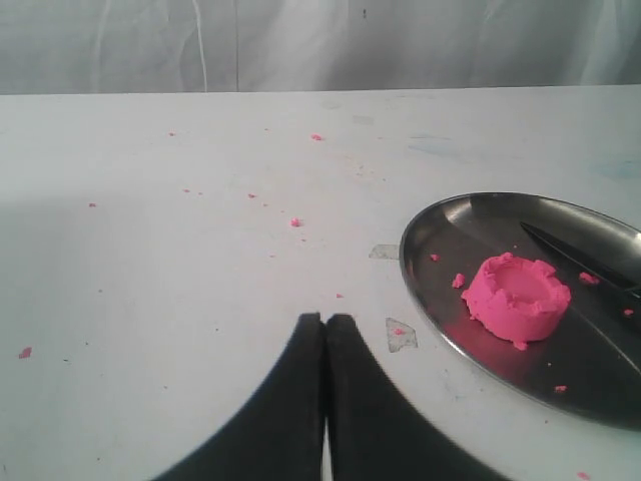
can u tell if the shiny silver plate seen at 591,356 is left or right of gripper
Right
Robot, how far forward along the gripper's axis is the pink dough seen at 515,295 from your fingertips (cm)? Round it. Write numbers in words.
Twenty-one centimetres
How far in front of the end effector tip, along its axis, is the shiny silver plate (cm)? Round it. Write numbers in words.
Nineteen centimetres
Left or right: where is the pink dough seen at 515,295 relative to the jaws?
Right
